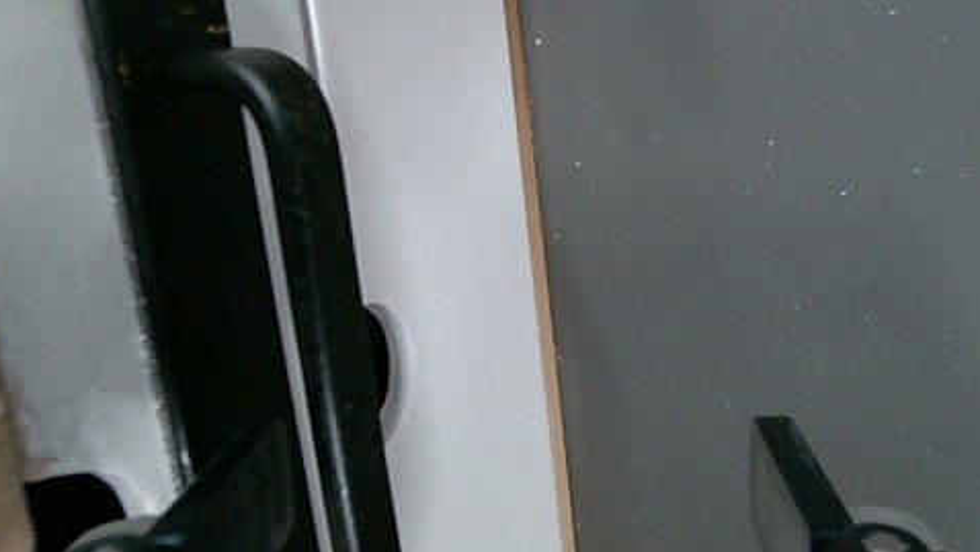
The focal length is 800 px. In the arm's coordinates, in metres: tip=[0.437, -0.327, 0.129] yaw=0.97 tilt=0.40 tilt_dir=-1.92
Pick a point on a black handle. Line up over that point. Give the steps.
Black handle: at (322, 284)
Going straight down, the gripper lands at: (690, 271)
Offset right in the image ≈ -0.027 m
Offset up in the image ≈ 0.045 m
Image right, in the arm's axes = (cos(yaw), sin(yaw)) = (cos(0.97), sin(0.97)) = (0.565, 0.825)
Image up, in the arm's axes = (-sin(yaw), cos(yaw)) = (-0.825, 0.565)
Move = offset right × image right + offset up × image up = -0.027 × (0.565, 0.825) + 0.045 × (-0.825, 0.565) = (-0.052, 0.003) m
New position = tip + move = (0.437, -0.327) + (-0.052, 0.003) = (0.385, -0.324) m
Length of the move = √((-0.052)² + 0.003²) = 0.052 m
Lined up already (within 0.02 m)? 0.052 ≥ 0.02, so no
